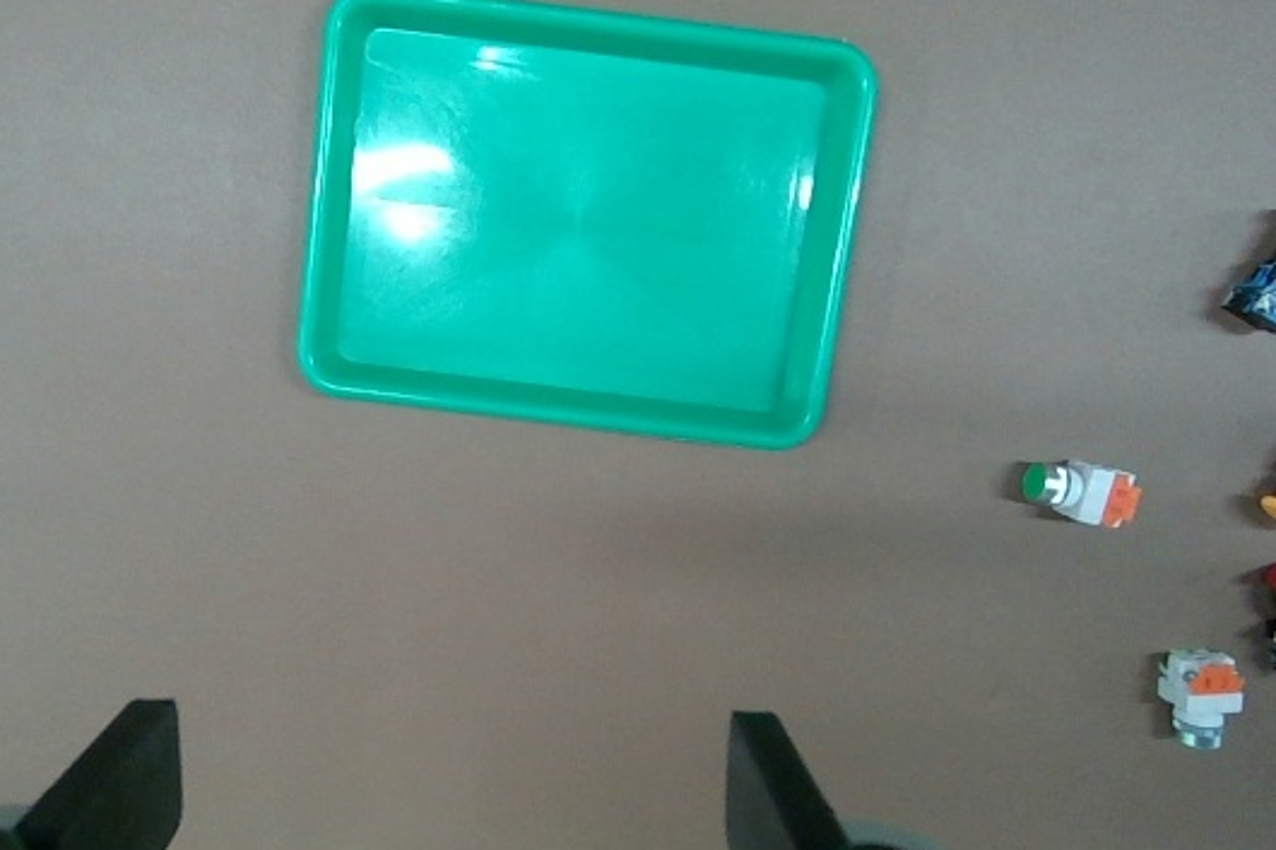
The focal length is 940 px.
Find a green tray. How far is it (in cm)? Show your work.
Location: (583, 215)
Opposite edges: (313, 184), (848, 250)
Size in the image = √((848 − 313)² + (250 − 184)²) = 539 px
Physical size ≈ 33.6 cm
Depth = focal length × physical size ÷ size in the image = 940 × 33.6 ÷ 539 = 58.6 cm
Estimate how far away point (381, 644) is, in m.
0.647
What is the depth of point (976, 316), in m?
0.611
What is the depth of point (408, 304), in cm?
61.3
